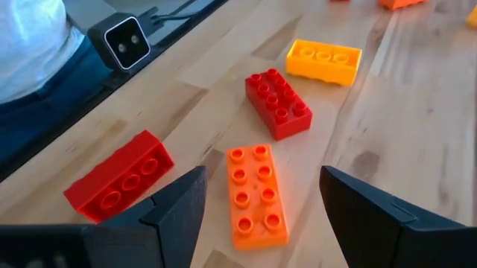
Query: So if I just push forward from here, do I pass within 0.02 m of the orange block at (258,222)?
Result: No
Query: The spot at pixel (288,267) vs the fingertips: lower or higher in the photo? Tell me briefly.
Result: In the photo, the spot at pixel (288,267) appears lower than the fingertips.
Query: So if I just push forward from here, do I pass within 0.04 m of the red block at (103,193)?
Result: No
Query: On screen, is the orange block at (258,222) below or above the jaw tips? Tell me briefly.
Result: In the photo, the orange block at (258,222) is below the jaw tips.
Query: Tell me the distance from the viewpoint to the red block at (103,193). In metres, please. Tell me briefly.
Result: About 0.151 m from the camera.
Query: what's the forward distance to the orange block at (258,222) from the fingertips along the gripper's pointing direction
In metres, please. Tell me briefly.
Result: Around 0.017 m forward.
